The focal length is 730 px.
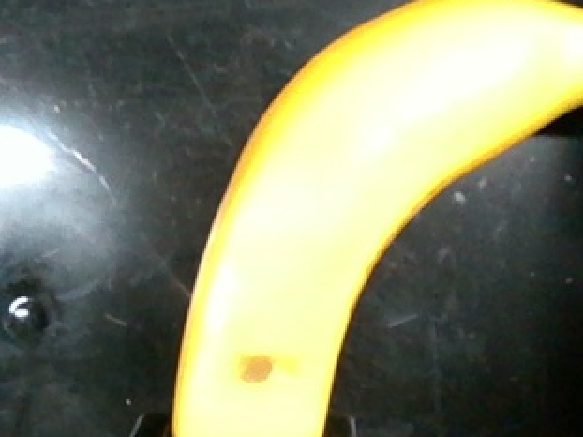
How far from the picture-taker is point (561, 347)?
181mm

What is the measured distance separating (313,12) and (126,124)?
0.054 meters

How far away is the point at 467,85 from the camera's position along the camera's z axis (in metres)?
0.140

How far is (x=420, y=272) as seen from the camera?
7.11 inches

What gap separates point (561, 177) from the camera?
0.588 ft

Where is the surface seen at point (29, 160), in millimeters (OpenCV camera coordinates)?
(-65, -14, 180)

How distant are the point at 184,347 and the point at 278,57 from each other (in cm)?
7.5

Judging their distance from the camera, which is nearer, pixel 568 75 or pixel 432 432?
pixel 568 75

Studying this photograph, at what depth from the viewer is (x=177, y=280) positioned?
181mm

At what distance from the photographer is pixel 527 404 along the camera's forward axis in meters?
0.182

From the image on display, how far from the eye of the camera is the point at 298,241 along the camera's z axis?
140mm

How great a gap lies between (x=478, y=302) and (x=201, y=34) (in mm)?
95

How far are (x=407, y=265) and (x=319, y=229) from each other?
4.8cm

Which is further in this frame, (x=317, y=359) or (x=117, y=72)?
(x=117, y=72)

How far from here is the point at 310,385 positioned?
14.2cm

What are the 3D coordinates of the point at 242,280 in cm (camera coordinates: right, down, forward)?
(-0.9, 1.2, 14.0)

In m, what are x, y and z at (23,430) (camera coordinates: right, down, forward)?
(-0.068, 0.054, 0.184)

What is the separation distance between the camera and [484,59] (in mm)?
140

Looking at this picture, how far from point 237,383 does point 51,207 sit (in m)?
0.072

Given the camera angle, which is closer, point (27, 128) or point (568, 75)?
point (568, 75)

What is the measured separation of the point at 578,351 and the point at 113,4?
14.4 centimetres
